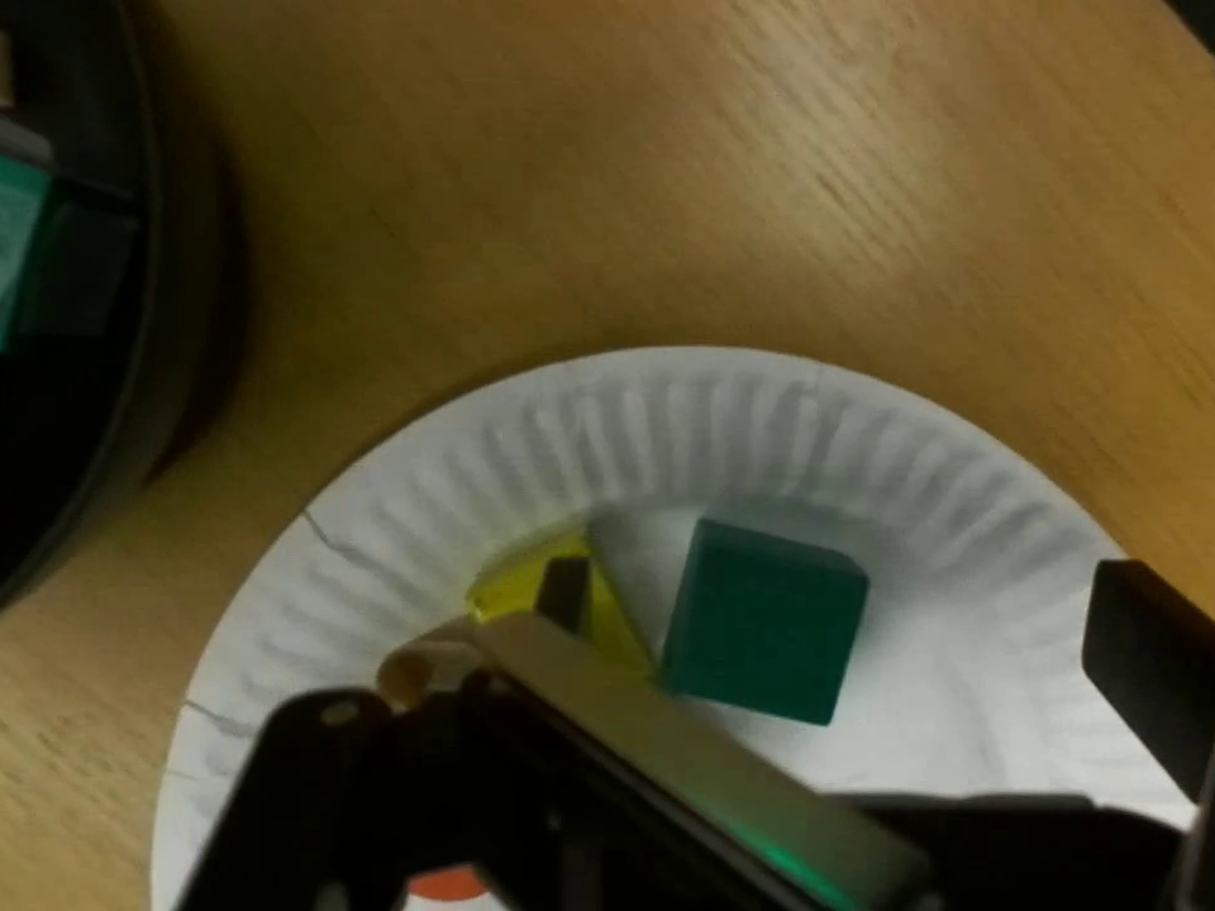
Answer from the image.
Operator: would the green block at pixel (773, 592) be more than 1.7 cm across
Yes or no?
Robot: yes
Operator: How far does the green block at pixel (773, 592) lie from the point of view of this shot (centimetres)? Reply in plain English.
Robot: The z-distance from the camera to the green block at pixel (773, 592) is 18.2 cm.
